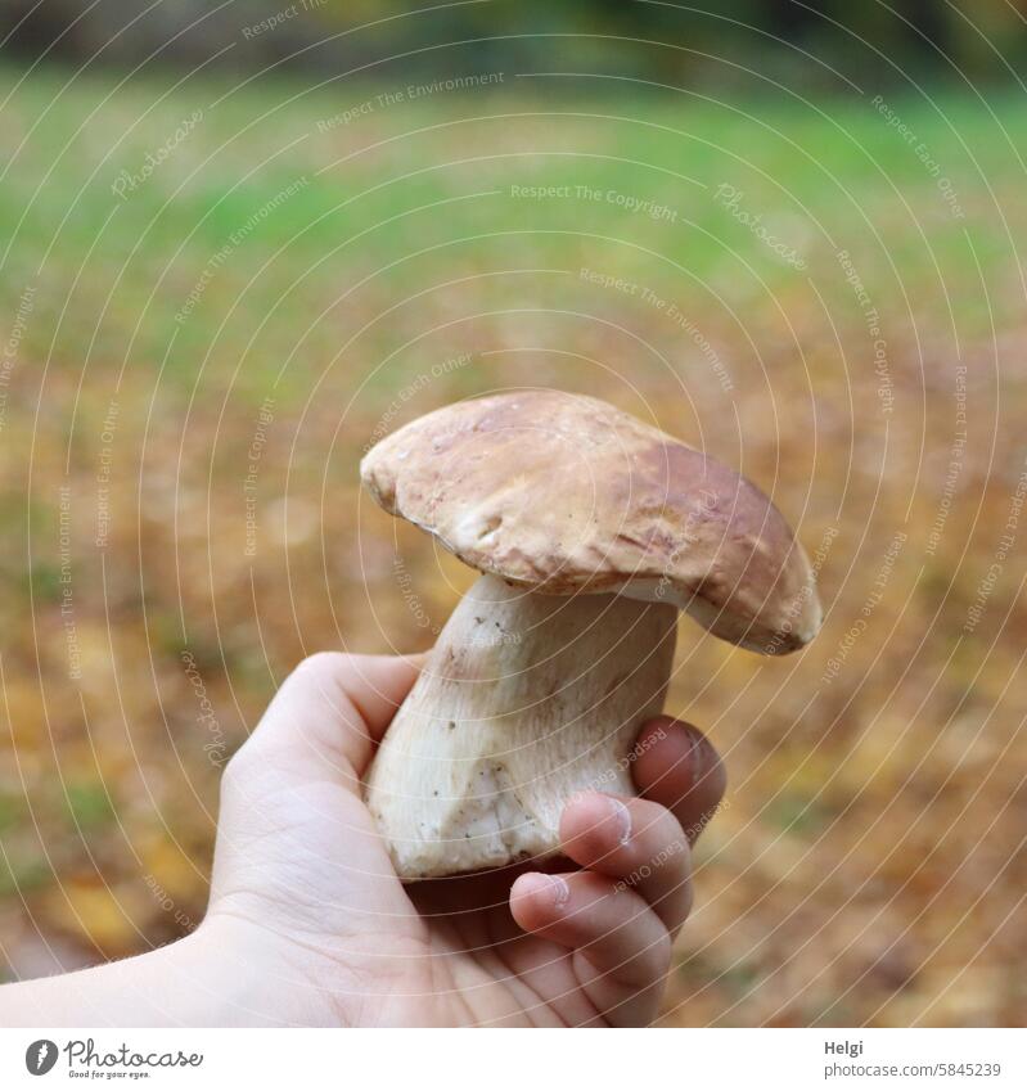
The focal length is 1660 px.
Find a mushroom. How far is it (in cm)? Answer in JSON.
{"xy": [558, 613], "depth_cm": 30.3}
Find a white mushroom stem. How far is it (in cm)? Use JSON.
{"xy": [517, 725], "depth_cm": 30.5}
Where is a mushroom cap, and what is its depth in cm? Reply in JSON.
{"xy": [599, 513], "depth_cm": 27.2}
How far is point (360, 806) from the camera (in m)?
0.320
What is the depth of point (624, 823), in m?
0.301
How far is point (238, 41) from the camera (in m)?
0.439
